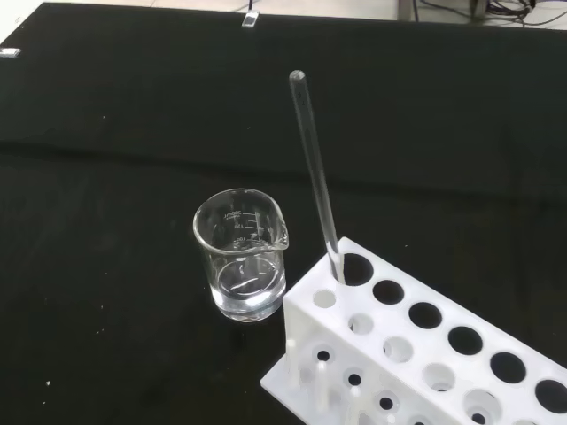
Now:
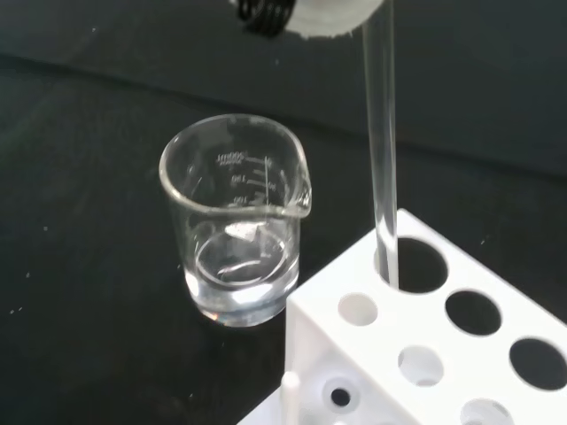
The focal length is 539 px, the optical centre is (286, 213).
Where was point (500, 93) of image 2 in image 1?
[411, 133]
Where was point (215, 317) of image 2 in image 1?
[235, 317]
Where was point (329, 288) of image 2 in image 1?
[306, 289]
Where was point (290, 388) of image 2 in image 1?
[291, 348]
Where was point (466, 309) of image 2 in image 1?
[384, 291]
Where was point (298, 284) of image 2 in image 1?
[286, 290]
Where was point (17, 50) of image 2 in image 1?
[48, 140]
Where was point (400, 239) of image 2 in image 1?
[345, 254]
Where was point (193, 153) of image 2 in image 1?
[211, 215]
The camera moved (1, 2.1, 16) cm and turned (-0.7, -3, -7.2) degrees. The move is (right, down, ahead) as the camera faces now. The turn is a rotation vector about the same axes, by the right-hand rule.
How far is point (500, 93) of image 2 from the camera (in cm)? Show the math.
Same point in image 1: (411, 133)
Lens distortion: small
Corrected for the turn = (411, 133) rotated by (0.7, 3, 7.2) degrees = (451, 143)
Shift in y = 143 - 93 = 50 px
Pixels from centre = 143 - 213 = -70 px
Depth = (focal length × move down - pixels from centre × move ahead) / shift = (539 × 2.1 - (-70) × 16) / 50 = (1131.9 - (-1120)) / 50 = 2251.9 / 50 = 45.0 cm
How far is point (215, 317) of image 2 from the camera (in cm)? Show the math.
Same point in image 1: (235, 317)
Lens distortion: small
Corrected for the turn = (235, 317) rotated by (0.7, 3, 7.2) degrees = (251, 304)
Shift in x = 251 - 215 = 36 px
Pixels from centre = 251 - 286 = -35 px
Depth = (focal length × move right - pixels from centre × move ahead) / shift = (539 × 1 - (-35) × 16) / 36 = (539 - (-560)) / 36 = 1099 / 36 = 30.5 cm
